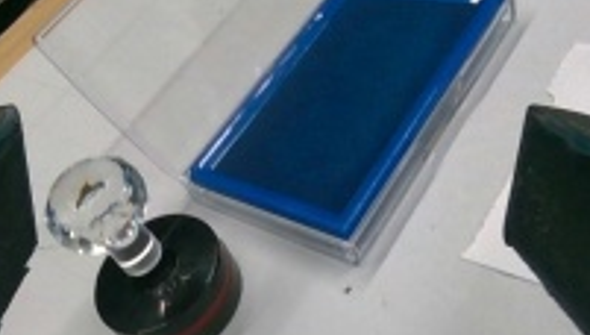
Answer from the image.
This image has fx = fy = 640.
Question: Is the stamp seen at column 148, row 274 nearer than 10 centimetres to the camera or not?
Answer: No.

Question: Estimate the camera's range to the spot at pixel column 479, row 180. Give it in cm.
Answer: 23.9 centimetres.

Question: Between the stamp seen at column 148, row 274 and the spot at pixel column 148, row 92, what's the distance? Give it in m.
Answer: 0.084 metres.

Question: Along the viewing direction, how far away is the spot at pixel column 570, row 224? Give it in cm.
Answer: 9.3 centimetres.

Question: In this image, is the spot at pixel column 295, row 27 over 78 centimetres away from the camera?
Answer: No.

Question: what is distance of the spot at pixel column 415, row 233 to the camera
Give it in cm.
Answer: 23.3 centimetres.

